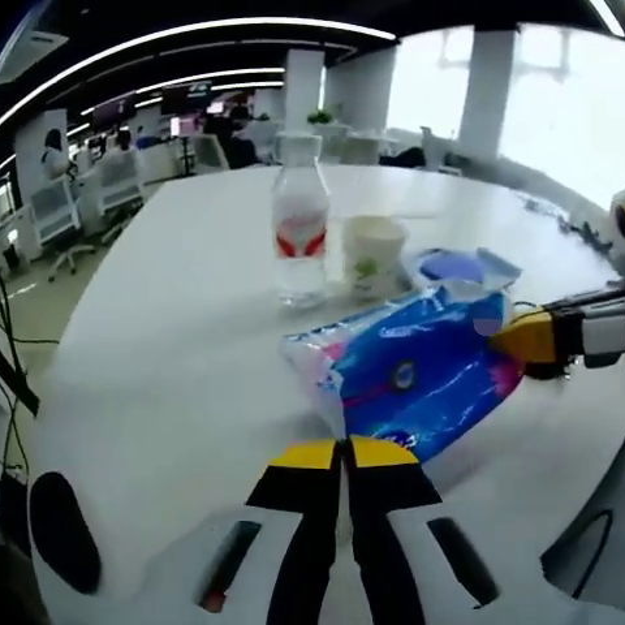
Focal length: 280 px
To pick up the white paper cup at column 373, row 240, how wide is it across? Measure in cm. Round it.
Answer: approx. 6 centimetres
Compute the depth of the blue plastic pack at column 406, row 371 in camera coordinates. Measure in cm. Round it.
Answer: approx. 14 centimetres
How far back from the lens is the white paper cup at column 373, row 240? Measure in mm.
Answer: approx. 264 millimetres
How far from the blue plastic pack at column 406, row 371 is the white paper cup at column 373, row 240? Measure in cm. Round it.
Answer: approx. 16 centimetres
